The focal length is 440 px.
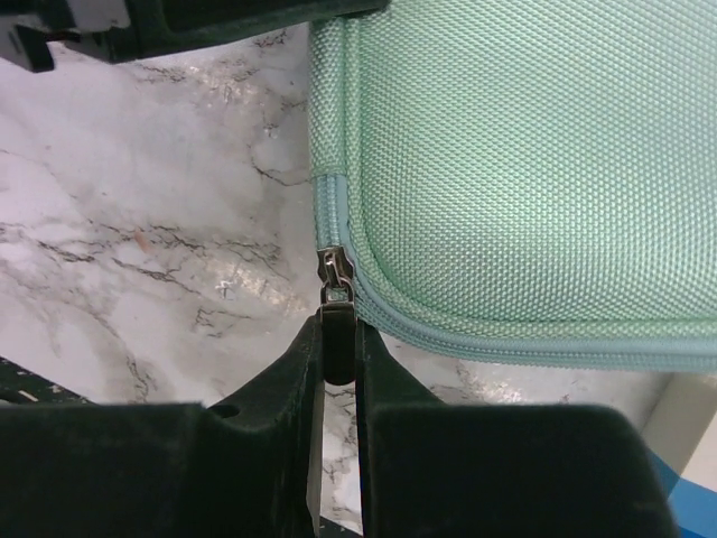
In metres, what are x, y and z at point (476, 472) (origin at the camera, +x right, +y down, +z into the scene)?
(0.008, 0.014, 0.031)

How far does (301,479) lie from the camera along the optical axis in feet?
0.277

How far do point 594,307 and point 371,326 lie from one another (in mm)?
64

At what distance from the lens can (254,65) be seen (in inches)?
7.99

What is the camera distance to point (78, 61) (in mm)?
209

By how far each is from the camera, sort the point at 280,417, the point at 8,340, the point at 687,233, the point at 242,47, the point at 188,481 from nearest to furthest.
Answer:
the point at 188,481 < the point at 280,417 < the point at 687,233 < the point at 242,47 < the point at 8,340

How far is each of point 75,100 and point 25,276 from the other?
0.094 meters

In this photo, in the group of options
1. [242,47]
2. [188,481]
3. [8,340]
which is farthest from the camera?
[8,340]

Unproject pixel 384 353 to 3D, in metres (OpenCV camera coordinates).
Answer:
(0.006, 0.021, 0.112)

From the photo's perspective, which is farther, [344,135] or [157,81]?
[157,81]

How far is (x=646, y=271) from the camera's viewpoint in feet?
0.391

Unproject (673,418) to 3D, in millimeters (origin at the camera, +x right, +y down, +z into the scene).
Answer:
(139, 65, 193)

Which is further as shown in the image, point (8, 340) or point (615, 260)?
point (8, 340)

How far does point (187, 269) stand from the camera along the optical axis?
0.217m

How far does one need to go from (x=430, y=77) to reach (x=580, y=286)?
71mm

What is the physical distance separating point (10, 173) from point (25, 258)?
0.043 m

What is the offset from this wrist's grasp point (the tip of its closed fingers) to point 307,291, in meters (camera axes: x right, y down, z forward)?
(-0.020, -0.010, 0.064)

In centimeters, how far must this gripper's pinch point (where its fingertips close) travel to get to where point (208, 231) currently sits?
10.2

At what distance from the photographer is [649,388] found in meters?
0.205

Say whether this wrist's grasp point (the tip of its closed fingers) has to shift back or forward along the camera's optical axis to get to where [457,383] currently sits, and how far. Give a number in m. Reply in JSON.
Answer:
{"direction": "forward", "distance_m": 0.063}

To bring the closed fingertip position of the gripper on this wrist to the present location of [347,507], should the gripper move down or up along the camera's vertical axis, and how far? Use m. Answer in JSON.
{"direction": "down", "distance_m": 0.102}

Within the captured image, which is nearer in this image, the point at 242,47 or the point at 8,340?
the point at 242,47

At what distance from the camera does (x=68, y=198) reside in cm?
21.8

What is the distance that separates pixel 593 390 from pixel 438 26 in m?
0.176

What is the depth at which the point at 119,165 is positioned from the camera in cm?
21.4

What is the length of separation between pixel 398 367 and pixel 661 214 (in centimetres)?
8.4

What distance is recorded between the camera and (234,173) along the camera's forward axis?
21.0cm
